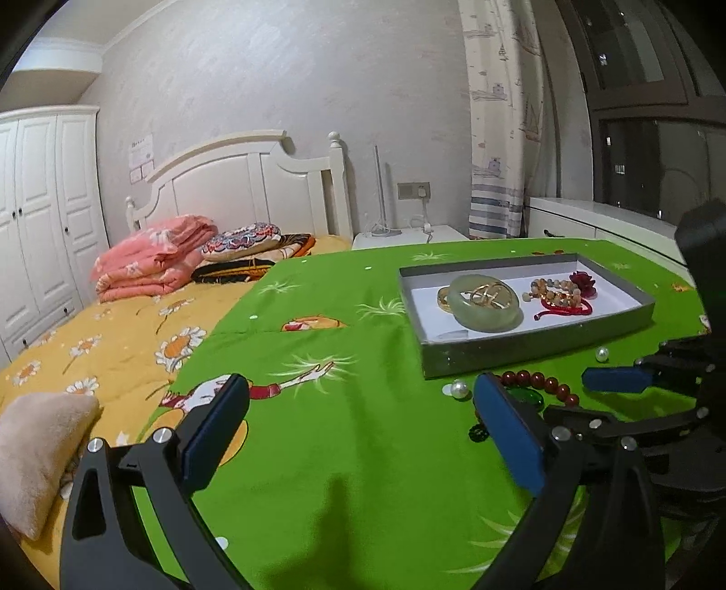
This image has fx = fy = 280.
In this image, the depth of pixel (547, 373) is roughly 187 millimeters.
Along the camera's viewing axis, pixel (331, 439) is 167 millimeters out.
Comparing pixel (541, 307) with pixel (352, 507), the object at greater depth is pixel (541, 307).
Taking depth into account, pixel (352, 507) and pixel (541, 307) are 277 millimeters apart.
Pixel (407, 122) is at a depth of 1260 millimeters.
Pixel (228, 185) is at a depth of 1377 millimeters.
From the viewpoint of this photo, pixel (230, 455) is 156 millimeters away.
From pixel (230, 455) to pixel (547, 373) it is 249 millimeters.
